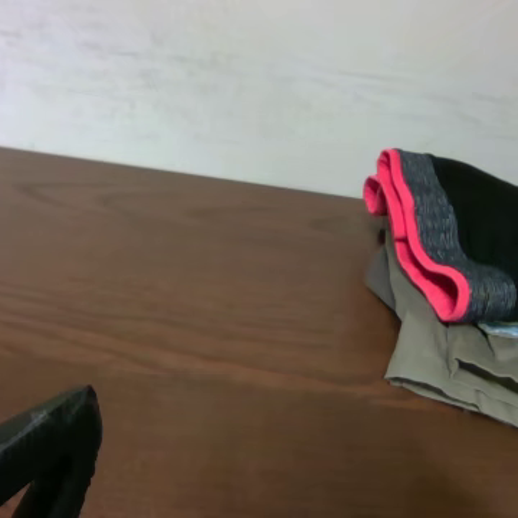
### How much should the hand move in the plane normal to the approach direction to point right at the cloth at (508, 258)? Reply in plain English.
The in-plane displacement from the gripper axis to the cloth at (508, 258) amounts to 0.142 m right and 0.085 m down.

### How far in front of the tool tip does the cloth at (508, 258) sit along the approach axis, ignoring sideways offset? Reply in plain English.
The fingertips would draw level with the cloth at (508, 258) after a forward move of 0.269 m.

